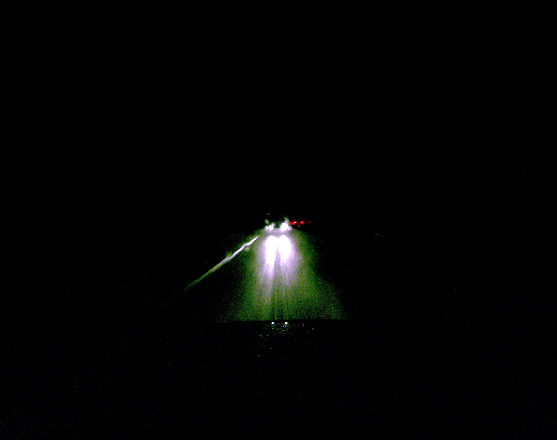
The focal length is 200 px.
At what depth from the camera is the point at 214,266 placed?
6776 mm

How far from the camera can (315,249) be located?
35.4 feet

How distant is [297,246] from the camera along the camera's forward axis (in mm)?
12352

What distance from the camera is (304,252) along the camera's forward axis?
383 inches

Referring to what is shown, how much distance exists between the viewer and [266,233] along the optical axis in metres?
24.5

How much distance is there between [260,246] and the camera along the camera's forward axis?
1256 centimetres

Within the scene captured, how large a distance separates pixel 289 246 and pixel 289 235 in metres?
8.96

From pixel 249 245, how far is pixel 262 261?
555cm

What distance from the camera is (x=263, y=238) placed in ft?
60.6

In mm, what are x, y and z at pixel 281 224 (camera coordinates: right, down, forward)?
(211, 281, 23576)

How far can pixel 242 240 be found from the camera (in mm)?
14682

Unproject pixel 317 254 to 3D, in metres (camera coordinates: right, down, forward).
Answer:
(1.79, 1.51, 9.22)

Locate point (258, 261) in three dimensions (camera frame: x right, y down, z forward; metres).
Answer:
(-0.85, 1.62, 8.08)

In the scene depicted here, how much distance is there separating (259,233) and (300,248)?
11809 mm

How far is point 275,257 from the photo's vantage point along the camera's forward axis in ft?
28.8
